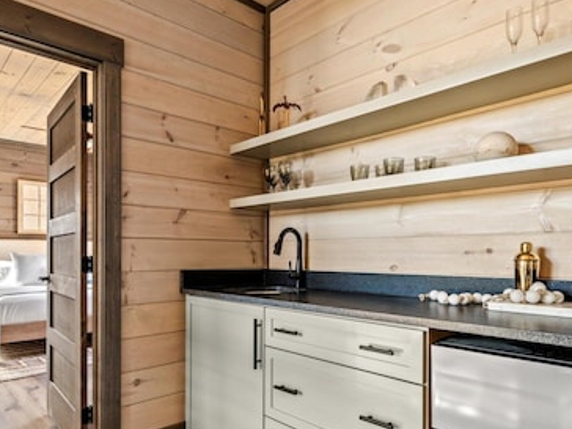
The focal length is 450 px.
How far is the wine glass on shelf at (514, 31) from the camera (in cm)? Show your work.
Endpoints: (513, 10), (513, 50)
Physical size: about 14.8 cm
Apparent size = 50 - 10 = 40 px
Distance = focal length * physical size / apparent size = 450 * 14.8 / 40 = 166.5 cm
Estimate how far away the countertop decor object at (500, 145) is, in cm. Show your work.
Endpoints: (475, 149), (519, 143)
Physical size: about 16.5 cm
Apparent size = sqrt((519 - 475)^2 + (149 - 143)^2) = 44 px
Distance = focal length * physical size / apparent size = 450 * 16.5 / 44 = 168.8 cm
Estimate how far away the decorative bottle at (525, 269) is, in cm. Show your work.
Endpoints: (525, 241), (527, 290)
Physical size: about 18.0 cm
Apparent size = sqrt((527 - 525)^2 + (290 - 241)^2) = 49 px
Distance = focal length * physical size / apparent size = 450 * 18.0 / 49 = 165.3 cm
